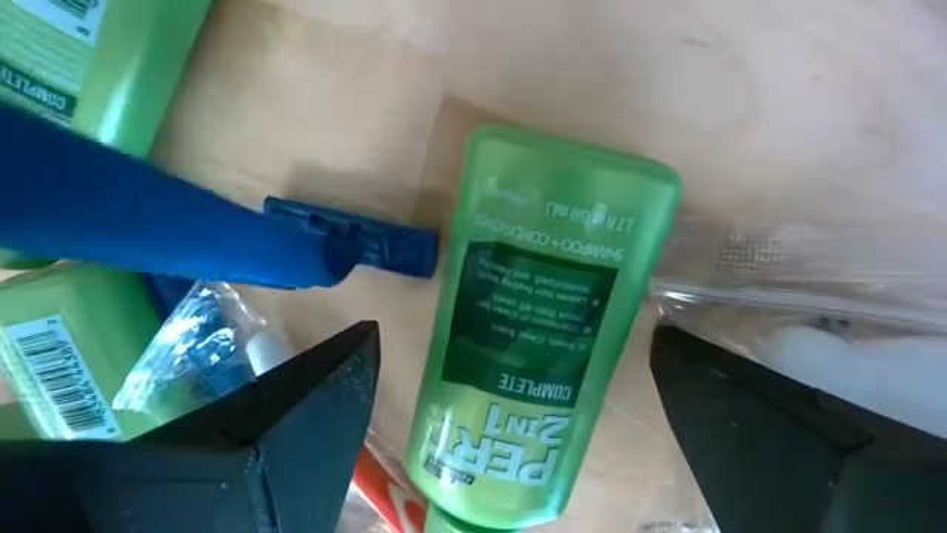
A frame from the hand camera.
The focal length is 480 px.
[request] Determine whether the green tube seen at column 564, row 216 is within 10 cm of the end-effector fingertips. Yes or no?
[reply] yes
